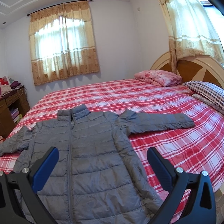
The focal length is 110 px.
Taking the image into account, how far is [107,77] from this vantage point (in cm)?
224.8

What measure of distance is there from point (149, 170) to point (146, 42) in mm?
2215

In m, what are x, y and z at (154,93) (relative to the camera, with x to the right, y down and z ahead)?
(0.376, -0.158, 0.857)

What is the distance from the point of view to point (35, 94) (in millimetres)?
1924

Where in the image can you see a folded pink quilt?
[158,77]

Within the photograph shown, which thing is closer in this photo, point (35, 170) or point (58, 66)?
point (35, 170)

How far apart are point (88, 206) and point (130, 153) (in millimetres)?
198

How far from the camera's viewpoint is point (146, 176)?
227 mm

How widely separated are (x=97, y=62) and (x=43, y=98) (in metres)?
1.368

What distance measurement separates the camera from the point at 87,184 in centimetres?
22.3

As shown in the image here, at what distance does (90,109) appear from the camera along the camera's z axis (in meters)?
0.671

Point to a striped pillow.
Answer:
(212, 96)

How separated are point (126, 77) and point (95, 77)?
705mm

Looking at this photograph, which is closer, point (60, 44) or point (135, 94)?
point (135, 94)

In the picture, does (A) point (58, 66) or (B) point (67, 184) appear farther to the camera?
(A) point (58, 66)

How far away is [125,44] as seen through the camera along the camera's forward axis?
198.5cm

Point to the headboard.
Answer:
(200, 67)

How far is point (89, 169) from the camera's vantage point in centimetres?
26.3

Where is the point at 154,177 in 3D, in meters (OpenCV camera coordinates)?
(0.122, 0.178, 0.235)

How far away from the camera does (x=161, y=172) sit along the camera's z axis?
74 mm
